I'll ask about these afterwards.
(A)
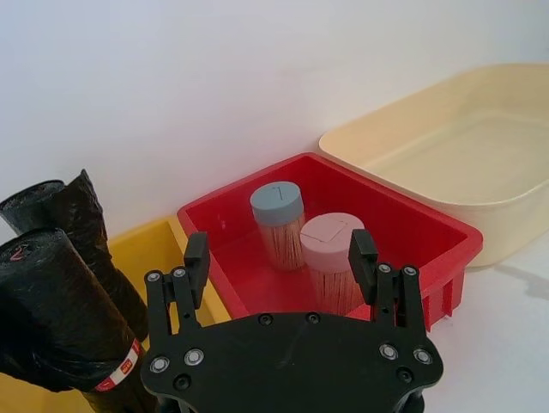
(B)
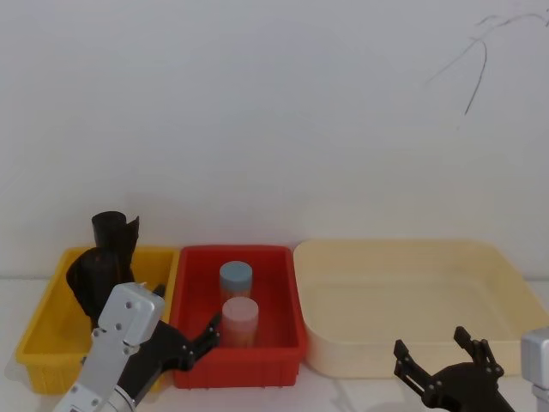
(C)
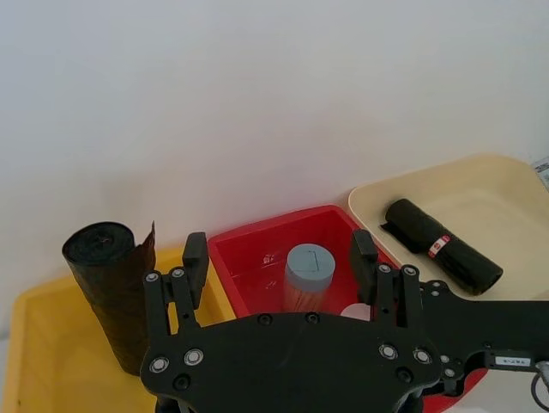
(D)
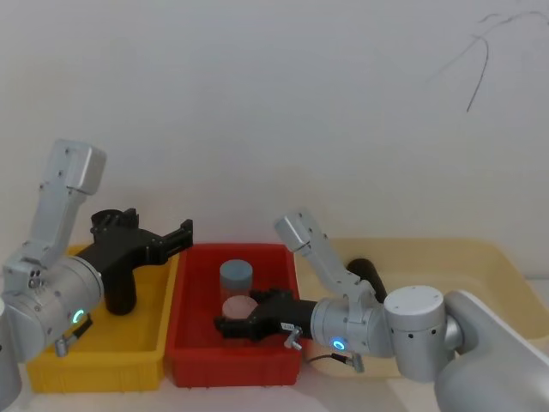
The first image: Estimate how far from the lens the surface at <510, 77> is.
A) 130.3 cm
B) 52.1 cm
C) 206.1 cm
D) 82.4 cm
B)

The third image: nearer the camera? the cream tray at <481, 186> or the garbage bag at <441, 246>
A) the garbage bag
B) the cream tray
A)

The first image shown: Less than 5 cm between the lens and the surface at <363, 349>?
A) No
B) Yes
A)

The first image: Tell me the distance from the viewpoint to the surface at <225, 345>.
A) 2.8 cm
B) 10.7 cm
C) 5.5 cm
B)

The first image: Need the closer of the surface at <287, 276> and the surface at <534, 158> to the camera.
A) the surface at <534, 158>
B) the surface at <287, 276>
B)

